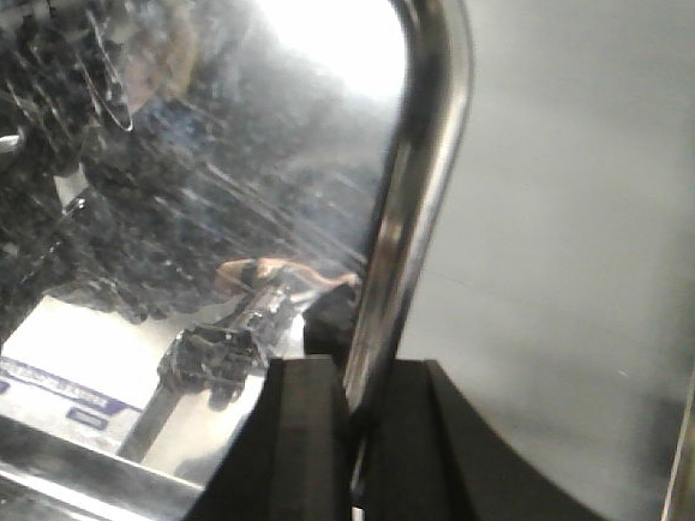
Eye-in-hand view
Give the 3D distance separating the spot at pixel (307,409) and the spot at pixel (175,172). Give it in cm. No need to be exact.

7 centimetres.

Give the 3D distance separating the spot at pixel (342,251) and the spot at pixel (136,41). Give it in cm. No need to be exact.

7 centimetres.

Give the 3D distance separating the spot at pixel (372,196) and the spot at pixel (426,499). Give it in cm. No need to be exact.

7 centimetres.

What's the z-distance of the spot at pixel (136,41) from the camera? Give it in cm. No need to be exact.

13 centimetres.

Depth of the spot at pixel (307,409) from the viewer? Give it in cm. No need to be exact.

10 centimetres.

